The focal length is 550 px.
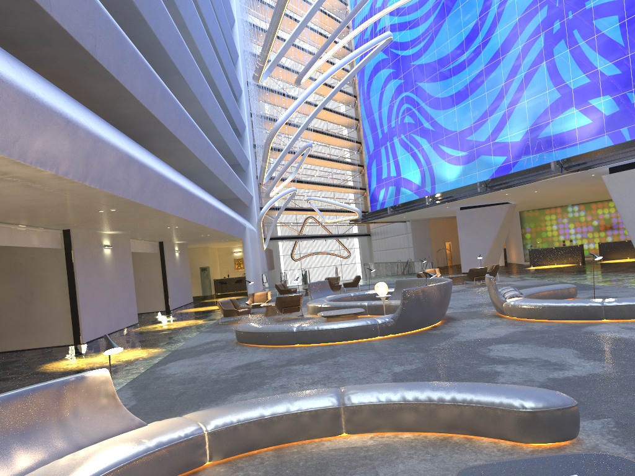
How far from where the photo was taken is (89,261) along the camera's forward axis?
17.4 m

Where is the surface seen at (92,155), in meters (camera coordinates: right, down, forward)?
(-3.73, -1.67, 9.09)

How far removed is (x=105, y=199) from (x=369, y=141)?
106 ft

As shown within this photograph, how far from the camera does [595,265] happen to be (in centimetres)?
2883

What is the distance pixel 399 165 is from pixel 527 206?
8884 mm

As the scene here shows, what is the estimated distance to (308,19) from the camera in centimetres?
2055

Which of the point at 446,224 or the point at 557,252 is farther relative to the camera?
the point at 446,224

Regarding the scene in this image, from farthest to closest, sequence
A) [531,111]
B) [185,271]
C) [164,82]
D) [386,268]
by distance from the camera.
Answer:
[386,268]
[185,271]
[531,111]
[164,82]

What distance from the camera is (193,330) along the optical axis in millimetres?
17152

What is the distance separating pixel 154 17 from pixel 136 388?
10639 millimetres

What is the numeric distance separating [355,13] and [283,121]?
537 cm

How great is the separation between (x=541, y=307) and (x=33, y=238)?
12.8 meters

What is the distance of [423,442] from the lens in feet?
17.0

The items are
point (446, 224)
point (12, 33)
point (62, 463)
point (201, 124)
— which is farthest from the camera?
point (446, 224)

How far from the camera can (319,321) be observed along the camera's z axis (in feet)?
52.4

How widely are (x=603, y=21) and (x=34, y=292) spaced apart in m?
22.2

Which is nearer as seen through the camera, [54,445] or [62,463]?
[62,463]

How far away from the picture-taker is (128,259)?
21308 mm

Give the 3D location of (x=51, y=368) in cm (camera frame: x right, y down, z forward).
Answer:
(-588, 247, 1217)

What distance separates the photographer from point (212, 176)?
2918cm

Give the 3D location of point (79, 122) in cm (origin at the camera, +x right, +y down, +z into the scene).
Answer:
(-362, -205, 837)

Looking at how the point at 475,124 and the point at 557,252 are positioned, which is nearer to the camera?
the point at 475,124

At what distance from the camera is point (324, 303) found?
675 inches
